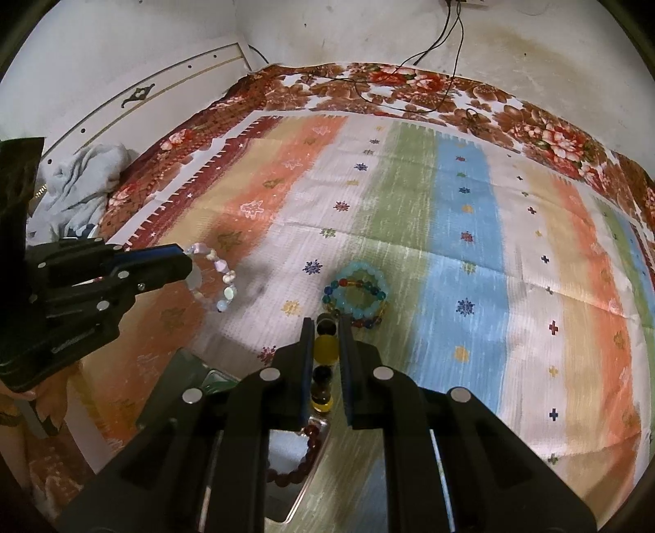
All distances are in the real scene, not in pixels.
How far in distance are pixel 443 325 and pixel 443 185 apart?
26.5cm

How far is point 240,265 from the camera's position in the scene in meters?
0.32

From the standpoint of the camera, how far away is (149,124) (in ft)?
1.98

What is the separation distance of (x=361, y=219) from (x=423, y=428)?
1.051 ft

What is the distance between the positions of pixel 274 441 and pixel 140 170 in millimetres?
713

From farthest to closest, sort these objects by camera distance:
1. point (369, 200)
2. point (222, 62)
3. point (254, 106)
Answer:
1. point (222, 62)
2. point (254, 106)
3. point (369, 200)

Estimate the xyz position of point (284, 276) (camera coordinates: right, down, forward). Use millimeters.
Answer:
(-52, 13, 302)

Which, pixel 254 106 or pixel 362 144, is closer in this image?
pixel 362 144

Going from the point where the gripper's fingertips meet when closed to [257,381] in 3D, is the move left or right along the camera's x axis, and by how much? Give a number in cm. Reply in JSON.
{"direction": "left", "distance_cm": 2.4}

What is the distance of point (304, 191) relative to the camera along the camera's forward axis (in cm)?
39.8

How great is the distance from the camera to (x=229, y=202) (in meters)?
0.40

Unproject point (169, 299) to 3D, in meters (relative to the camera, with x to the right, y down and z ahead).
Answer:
(-0.209, 0.045, 0.282)

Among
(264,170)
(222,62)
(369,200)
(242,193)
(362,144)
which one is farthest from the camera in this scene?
(222,62)

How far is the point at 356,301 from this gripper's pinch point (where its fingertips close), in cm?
14.7

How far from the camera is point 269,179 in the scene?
0.43m

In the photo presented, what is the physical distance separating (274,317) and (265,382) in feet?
0.66

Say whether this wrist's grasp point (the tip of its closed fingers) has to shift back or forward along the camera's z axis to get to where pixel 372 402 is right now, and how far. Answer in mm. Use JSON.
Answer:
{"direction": "back", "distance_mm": 60}

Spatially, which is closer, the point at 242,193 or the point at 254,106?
the point at 242,193

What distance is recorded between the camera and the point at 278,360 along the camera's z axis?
89mm

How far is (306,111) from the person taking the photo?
2.062 feet

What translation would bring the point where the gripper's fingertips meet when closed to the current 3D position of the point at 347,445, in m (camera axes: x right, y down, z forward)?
(0.017, 0.127, 0.055)

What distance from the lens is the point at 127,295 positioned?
0.328 ft

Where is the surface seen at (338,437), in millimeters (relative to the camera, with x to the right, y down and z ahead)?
(10, 157, 192)

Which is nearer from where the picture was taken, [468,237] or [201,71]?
[468,237]

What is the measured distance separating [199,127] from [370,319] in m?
0.75

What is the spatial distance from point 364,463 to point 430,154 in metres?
0.53

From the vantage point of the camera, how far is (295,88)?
72.1cm
